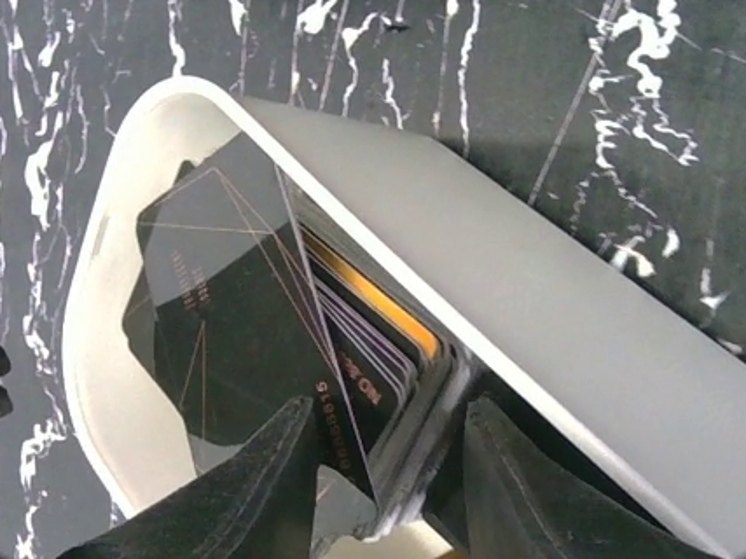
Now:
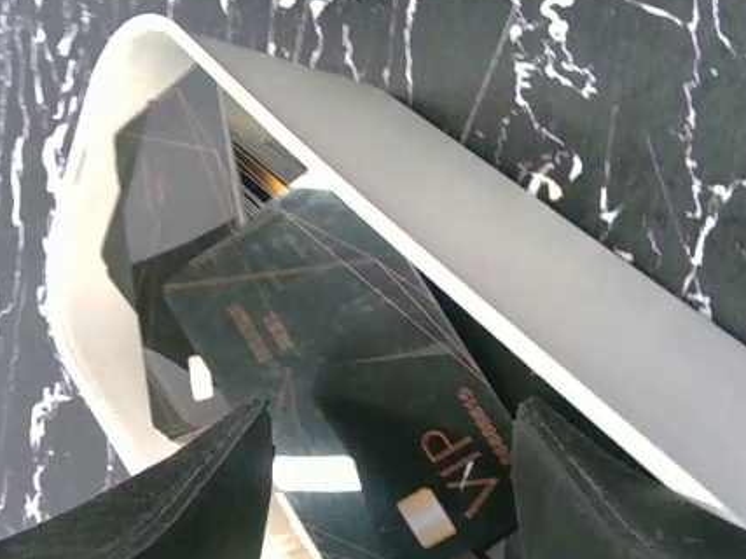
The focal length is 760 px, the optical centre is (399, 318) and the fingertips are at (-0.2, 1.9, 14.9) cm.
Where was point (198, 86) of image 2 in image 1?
[245, 156]
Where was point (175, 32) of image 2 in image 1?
[218, 96]
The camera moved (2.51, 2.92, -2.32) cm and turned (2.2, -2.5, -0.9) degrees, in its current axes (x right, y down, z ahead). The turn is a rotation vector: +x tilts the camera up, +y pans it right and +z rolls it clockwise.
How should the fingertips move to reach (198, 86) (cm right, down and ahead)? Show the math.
Same point in image 1: (245, 156)
Lens distortion: small
With the camera's turn undone = (245, 156) rotated by (-2.2, 2.5, 0.9) degrees = (283, 185)
Disparity in y = 185 − 86 = 99 px
Pixels from centre = 185 − 318 = -133 px
Depth = (focal length × move down − pixels from centre × move ahead) / disparity = (760 × 2.92 − (-133) × (-2.32)) / 99 = (2219.2 − 308.56) / 99 = 1910.64 / 99 = 19.3 cm
Right of the camera = (x − centre x) × depth / focal length = (198 − 399) × 19.3 / 760 = -5.1 cm
Down from the camera = (y − centre y) × depth / focal length = (86 − 318) × 19.3 / 760 = -5.9 cm
Offset = (right, down, depth) − fingertips = (-5.1, -5.9, 19.3) − (-0.2, 1.9, 14.9) = (-4.9, -7.8, 4.4) cm
Between the fingers? no
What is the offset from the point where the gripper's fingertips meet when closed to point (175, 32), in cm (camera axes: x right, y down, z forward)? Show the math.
Same point in image 1: (218, 96)
Lens distortion: small
With the camera's turn undone = (218, 96) rotated by (-2.2, 2.5, 0.9) degrees = (258, 127)
Disparity in y = 127 − 32 = 95 px
Pixels from centre = 127 − 318 = -191 px
Depth = (focal length × move down − pixels from centre × move ahead) / disparity = (760 × 2.92 − (-191) × (-2.32)) / 95 = (2219.2 − 443.12) / 95 = 1776.08 / 95 = 18.7 cm
Right of the camera = (x − centre x) × depth / focal length = (175 − 399) × 18.7 / 760 = -5.5 cm
Down from the camera = (y − centre y) × depth / focal length = (32 − 318) × 18.7 / 760 = -7.0 cm
Offset = (right, down, depth) − fingertips = (-5.5, -7.0, 18.7) − (-0.2, 1.9, 14.9) = (-5.3, -8.9, 3.8) cm
Between the fingers? no
